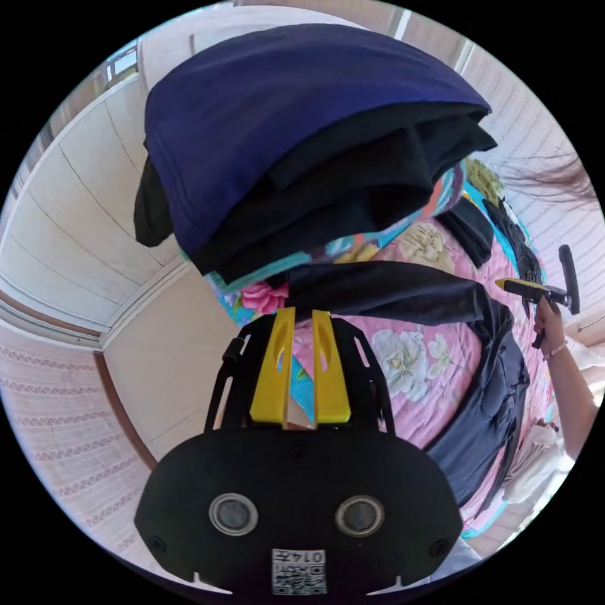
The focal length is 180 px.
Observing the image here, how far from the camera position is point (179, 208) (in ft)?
0.30

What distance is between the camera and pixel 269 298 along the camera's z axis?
34.4cm

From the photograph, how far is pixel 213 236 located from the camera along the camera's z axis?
0.12m

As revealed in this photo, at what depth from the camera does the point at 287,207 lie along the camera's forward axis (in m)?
0.11

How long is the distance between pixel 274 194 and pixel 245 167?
1.14 inches

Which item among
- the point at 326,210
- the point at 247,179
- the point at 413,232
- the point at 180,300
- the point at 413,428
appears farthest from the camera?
the point at 180,300

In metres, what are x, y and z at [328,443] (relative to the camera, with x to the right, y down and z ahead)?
(0.007, 0.043, 0.046)

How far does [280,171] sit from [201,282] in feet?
3.46

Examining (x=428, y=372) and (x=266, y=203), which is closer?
(x=266, y=203)

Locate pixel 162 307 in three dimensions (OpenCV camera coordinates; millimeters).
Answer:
(-910, -3, 908)

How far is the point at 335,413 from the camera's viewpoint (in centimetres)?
6.1

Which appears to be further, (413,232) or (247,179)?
(413,232)

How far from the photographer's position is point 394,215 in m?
0.13

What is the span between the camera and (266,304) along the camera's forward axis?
34.7 cm

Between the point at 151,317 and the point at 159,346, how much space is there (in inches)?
7.80

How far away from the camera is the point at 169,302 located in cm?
91.6

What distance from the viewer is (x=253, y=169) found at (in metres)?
0.08

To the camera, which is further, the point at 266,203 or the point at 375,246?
the point at 375,246

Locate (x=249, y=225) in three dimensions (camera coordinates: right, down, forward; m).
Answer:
(-0.043, -0.062, 0.122)

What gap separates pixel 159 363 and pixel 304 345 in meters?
1.10

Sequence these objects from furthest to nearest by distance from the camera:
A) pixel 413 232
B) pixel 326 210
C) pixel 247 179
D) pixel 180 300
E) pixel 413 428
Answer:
pixel 180 300 → pixel 413 232 → pixel 413 428 → pixel 326 210 → pixel 247 179

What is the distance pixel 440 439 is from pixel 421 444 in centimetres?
6.1

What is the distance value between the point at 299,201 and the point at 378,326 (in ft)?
0.94
